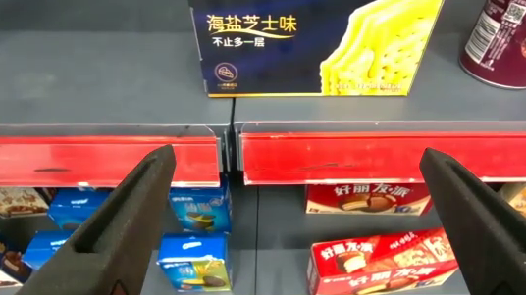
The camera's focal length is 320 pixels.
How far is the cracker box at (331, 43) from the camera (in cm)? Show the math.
Physical span: about 15.8 cm
Edges: (197, 43), (426, 43)
Span in the image = 426 - 197 = 229 px
Distance = focal length * physical span / span in the image = 320 * 15.8 / 229 = 22.1 cm
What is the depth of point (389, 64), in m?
0.235
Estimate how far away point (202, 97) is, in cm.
25.7
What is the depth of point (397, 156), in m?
0.254
